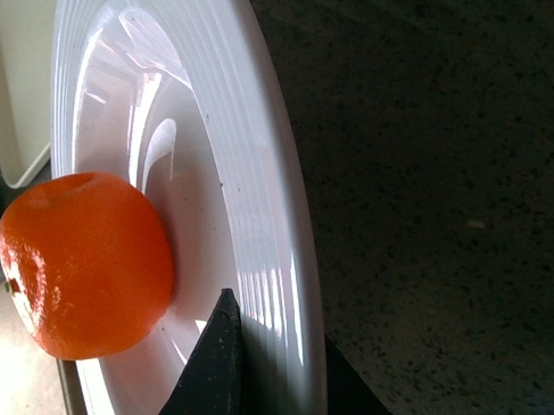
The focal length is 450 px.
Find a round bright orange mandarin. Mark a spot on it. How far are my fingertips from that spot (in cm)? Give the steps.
Where the fingertips would meet: pixel (258, 302), depth ≈ 10.0 cm
Round bright orange mandarin: pixel (82, 240), depth ≈ 14.6 cm
Ahead = object depth - fingertip depth = 14.6 - 10.0 = 4.6 cm
Right of the fingertips ≈ -5.3 cm
Down from the fingertips ≈ -1.0 cm
Distance = sqrt(ahead^2 + right^2 + down^2) = sqrt(4.6^2 + (-5.3)^2 + (-1.0)^2) = 7.1 cm
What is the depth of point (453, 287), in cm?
13.4
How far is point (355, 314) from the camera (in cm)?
15.7
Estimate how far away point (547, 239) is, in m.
0.117
